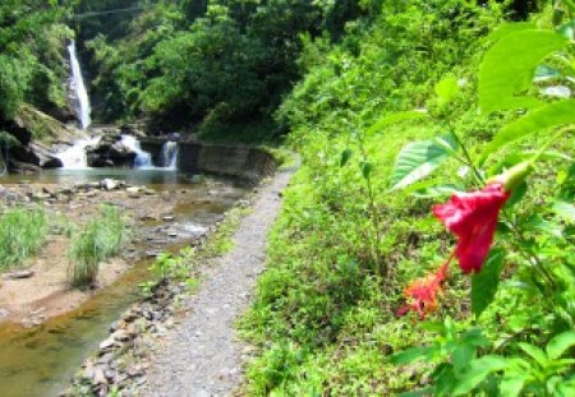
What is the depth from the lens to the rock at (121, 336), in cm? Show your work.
Edges: (110, 335), (130, 335)
Real span across the line of sight ~ 19.4 cm
Span in the image = 130 - 110 = 20 px
Focal length ~ 570 px
Distance from the camera = focal length * real span / span in the image = 570 * 19.4 / 20 = 552.9 cm
